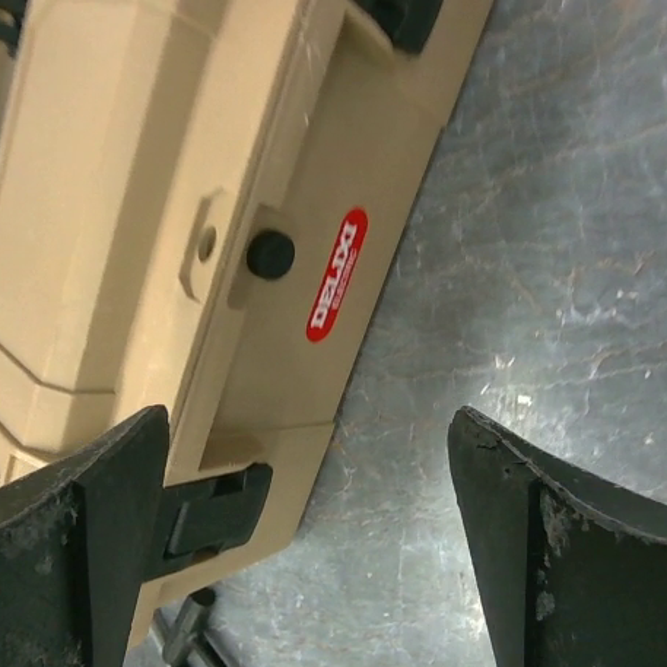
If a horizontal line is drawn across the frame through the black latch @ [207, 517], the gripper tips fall above it.
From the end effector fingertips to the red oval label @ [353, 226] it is 0.187 metres.
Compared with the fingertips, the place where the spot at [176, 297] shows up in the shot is higher.
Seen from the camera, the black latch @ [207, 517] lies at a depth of 0.272 metres.
